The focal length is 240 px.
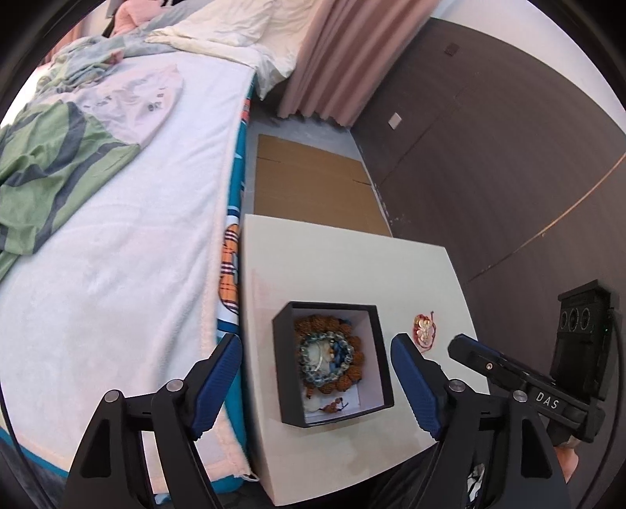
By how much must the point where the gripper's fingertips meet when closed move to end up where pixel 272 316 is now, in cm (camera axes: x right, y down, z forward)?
(-4.8, 1.7, 14.0)

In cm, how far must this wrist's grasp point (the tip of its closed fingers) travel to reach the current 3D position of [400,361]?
5.0

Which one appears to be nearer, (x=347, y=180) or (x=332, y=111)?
(x=347, y=180)

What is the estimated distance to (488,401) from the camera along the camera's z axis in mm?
61

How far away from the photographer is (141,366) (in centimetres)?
17.7

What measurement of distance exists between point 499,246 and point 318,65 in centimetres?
135.9

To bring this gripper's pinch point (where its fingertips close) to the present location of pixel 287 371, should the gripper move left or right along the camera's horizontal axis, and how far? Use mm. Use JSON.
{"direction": "left", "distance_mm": 25}

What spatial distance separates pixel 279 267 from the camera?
307 millimetres

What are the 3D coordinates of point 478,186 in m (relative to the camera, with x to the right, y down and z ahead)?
(0.646, -0.336, 0.746)

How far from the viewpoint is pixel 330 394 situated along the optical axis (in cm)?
23.9

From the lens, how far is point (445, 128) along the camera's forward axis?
2.865 ft

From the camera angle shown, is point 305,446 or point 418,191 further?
point 418,191

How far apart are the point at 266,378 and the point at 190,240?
183 mm

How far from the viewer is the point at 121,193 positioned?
243 millimetres

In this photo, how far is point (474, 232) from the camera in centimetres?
77.0

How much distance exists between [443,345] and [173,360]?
405 millimetres

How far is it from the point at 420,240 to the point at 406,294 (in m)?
0.750

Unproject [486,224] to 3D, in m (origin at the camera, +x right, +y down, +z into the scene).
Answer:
(0.640, -0.177, 0.719)

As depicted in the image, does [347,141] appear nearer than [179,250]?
No

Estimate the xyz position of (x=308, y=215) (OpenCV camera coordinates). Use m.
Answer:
(-0.028, -0.241, 1.024)

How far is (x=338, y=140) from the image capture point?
1506 mm

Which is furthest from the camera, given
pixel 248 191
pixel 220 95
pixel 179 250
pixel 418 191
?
pixel 418 191

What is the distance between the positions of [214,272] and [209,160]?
8.17 inches

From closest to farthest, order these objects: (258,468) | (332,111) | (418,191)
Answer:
(258,468)
(418,191)
(332,111)

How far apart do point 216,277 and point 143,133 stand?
0.317 m

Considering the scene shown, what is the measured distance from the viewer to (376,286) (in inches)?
14.33

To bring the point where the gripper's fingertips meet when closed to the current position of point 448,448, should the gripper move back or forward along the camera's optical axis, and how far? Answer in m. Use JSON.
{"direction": "back", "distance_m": 0.085}
